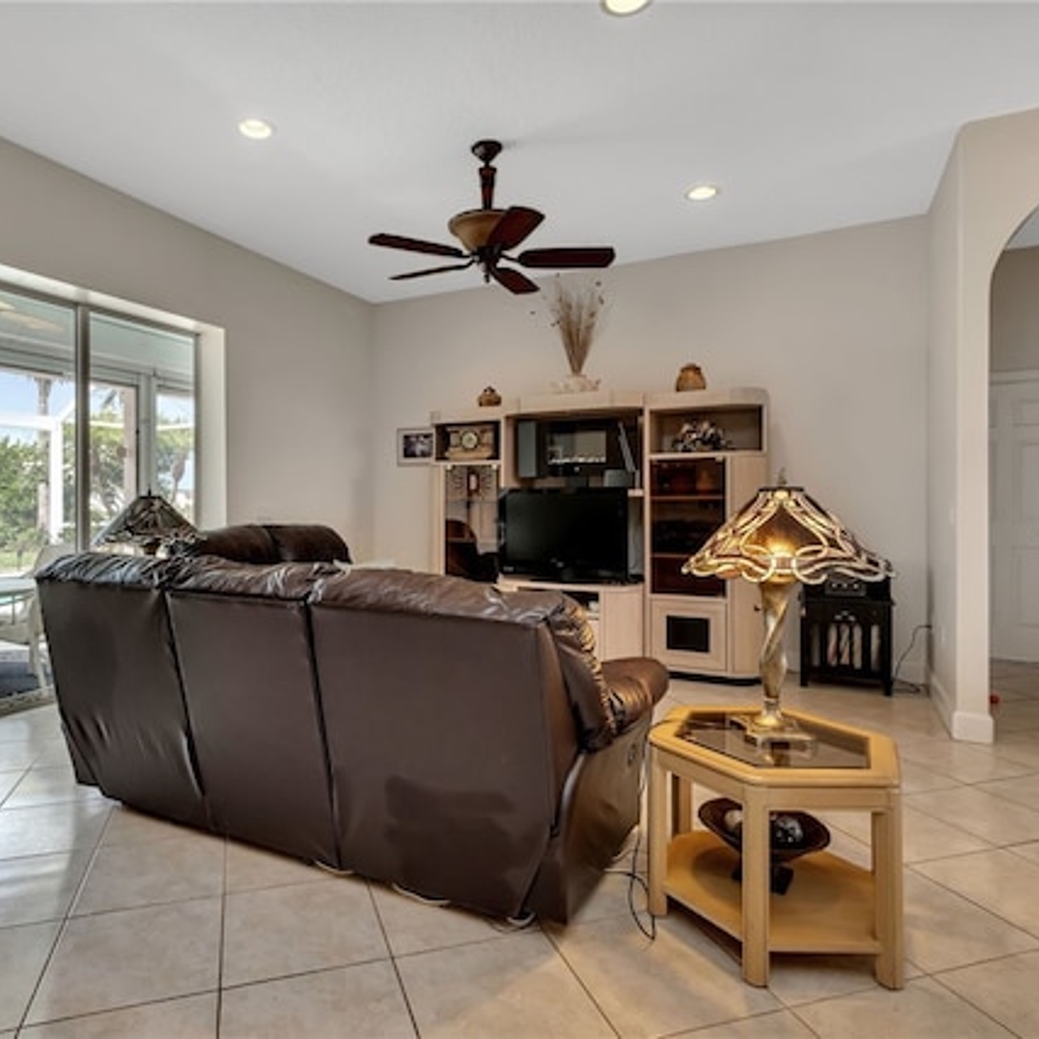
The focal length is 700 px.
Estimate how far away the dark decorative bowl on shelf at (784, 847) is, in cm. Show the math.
Endpoints: (697, 815), (831, 838)
True size ≈ 37.5 cm
Size in the image = sqrt((831 - 697)^2 + (838 - 815)^2) = 136 px
Depth = focal length * true size / size in the image = 700 * 37.5 / 136 = 193.0 cm
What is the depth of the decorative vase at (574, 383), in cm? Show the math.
Endpoints: (550, 386), (600, 383)
True size ≈ 37.3 cm
Size in the image = sqrt((600 - 550)^2 + (386 - 383)^2) = 50 px
Depth = focal length * true size / size in the image = 700 * 37.3 / 50 = 522.2 cm
